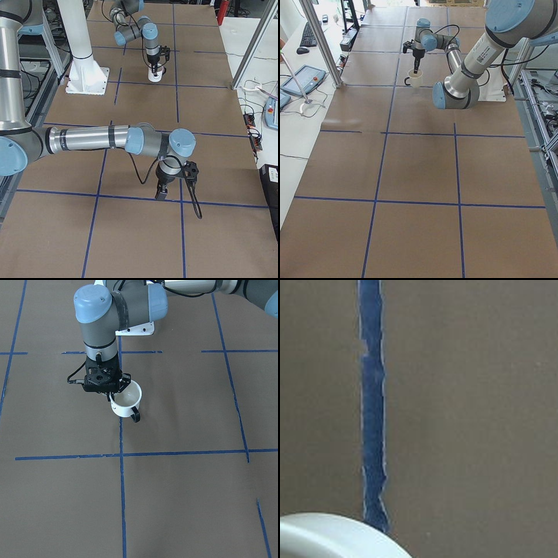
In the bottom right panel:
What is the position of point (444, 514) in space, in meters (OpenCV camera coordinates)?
(0.010, 0.037, 0.265)

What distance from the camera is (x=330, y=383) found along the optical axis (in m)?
0.268

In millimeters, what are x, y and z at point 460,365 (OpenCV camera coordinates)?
(17, -22, 266)

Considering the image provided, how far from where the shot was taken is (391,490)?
266 millimetres

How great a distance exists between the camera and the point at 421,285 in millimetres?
267

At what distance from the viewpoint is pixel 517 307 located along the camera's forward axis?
265 mm

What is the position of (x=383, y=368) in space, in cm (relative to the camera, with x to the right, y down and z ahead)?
(-1.5, -2.0, 26.7)

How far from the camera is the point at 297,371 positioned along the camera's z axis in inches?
10.57

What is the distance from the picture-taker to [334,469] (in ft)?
0.876

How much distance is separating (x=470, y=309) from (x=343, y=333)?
0.175 feet

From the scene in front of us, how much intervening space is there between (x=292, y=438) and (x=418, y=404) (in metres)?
0.053

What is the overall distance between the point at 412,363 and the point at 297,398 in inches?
1.93

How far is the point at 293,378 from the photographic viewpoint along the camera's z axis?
0.881 ft

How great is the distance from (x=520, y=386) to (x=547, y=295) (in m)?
0.039

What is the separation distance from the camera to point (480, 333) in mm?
266

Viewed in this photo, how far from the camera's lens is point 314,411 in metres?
0.268
